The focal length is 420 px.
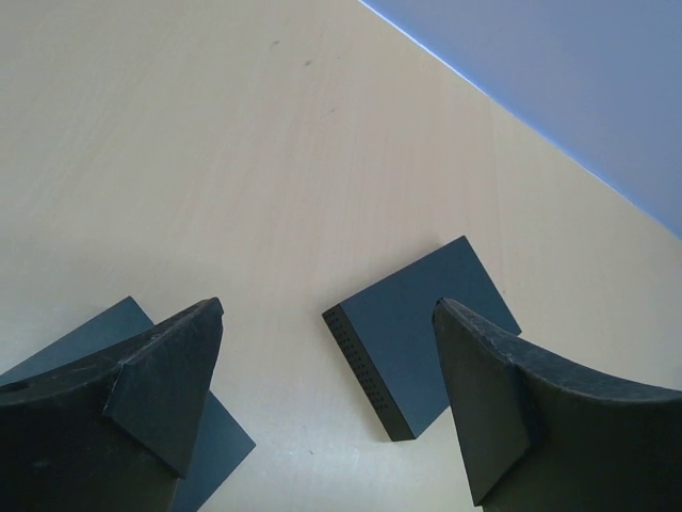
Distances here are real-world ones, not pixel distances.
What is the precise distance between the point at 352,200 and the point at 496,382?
27.0 centimetres

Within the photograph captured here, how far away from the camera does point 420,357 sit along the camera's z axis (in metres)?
0.289

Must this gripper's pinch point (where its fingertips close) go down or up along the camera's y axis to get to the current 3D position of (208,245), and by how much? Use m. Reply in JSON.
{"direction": "up", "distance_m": 0.027}

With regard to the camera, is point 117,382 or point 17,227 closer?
point 117,382

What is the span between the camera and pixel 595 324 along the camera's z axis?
0.478 metres

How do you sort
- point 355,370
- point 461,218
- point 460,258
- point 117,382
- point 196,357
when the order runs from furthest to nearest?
point 461,218 → point 460,258 → point 355,370 → point 196,357 → point 117,382

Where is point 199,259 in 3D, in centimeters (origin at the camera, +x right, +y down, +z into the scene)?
(-9.0, -0.1, 25.9)

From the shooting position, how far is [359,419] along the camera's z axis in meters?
0.272

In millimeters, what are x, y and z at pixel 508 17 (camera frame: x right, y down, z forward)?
(195, -290, 490)

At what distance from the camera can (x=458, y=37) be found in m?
0.518

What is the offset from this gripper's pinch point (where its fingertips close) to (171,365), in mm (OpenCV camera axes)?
(-39, 11, -42)

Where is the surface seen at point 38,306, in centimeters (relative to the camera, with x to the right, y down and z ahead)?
(-15.2, 2.2, 20.5)

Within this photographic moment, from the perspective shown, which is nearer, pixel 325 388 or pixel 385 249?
pixel 325 388

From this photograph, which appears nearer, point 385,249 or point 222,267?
point 222,267

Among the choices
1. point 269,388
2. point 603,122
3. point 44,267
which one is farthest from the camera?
point 603,122

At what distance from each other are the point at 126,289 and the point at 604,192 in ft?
2.288

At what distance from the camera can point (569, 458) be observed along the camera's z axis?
64 millimetres

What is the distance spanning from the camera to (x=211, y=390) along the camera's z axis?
0.760 ft

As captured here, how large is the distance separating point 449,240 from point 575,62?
0.327m

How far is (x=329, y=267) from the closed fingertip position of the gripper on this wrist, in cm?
16.1

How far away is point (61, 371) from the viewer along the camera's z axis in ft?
0.276

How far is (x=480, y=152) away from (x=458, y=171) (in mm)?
63

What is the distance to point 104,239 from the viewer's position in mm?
234

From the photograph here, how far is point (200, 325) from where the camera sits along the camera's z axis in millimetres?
131

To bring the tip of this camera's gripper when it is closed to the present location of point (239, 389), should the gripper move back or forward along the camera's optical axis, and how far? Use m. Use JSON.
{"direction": "forward", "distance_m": 0.090}

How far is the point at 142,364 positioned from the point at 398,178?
0.332 m

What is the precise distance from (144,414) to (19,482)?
1.29 inches
